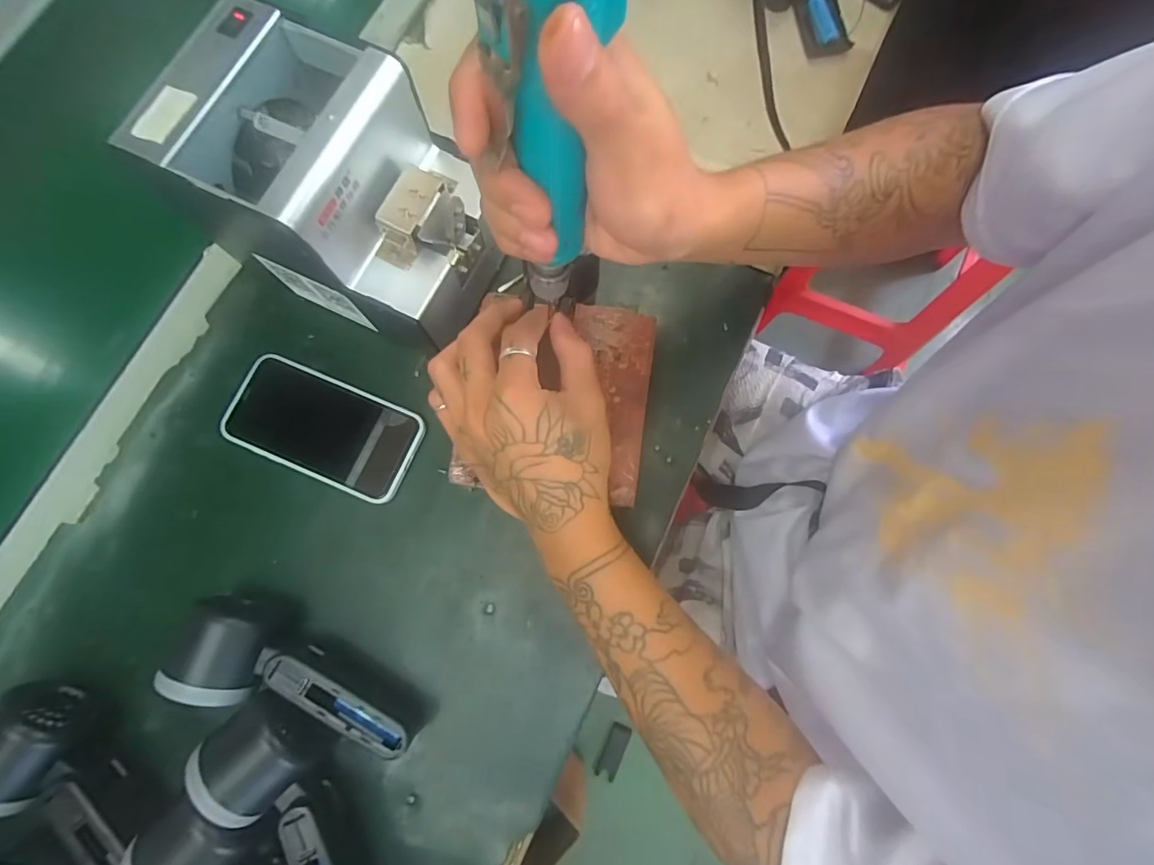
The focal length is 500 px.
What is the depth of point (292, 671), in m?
0.299
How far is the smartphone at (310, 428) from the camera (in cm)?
38.4
